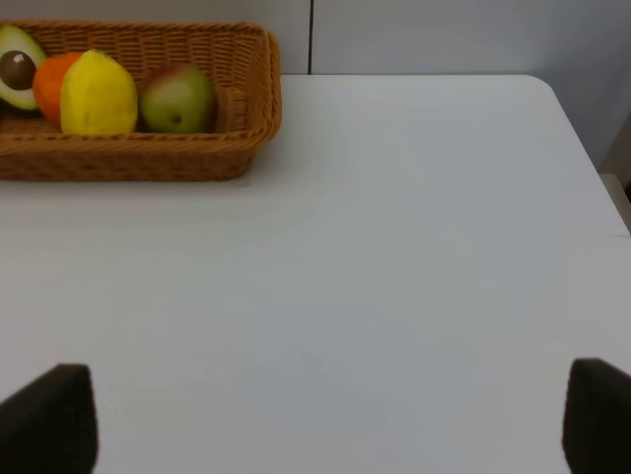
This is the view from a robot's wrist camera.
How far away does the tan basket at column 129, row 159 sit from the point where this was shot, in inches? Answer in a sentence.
The tan basket at column 129, row 159 sits 20.5 in from the camera.
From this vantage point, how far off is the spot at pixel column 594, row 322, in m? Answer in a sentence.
The distance between the lens and the spot at pixel column 594, row 322 is 0.460 m.
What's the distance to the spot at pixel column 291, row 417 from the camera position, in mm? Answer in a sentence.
From the lens, the spot at pixel column 291, row 417 is about 398 mm away.
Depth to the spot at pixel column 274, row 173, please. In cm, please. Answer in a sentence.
Seen from the camera, the spot at pixel column 274, row 173 lies at a depth of 56.5 cm.
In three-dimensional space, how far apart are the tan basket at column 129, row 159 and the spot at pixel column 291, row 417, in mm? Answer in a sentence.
The spot at pixel column 291, row 417 lies at a distance from the tan basket at column 129, row 159 of about 268 mm.
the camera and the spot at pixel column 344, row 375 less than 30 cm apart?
No.
